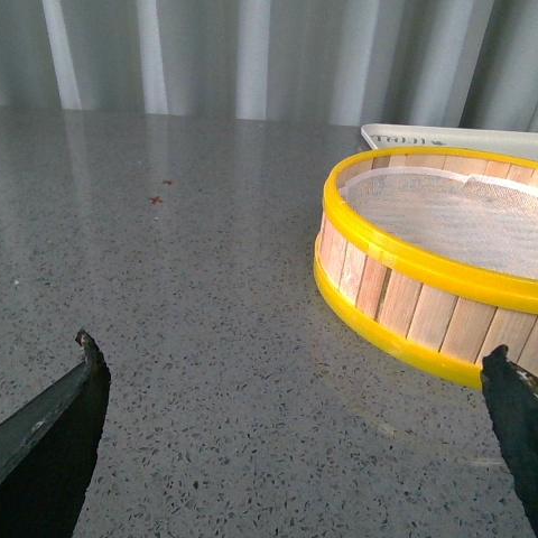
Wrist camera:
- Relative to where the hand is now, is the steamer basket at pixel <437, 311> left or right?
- Right.
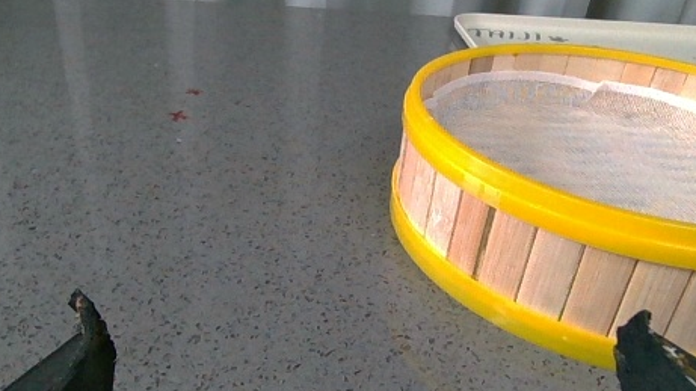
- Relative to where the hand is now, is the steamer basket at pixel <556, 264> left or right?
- Right.
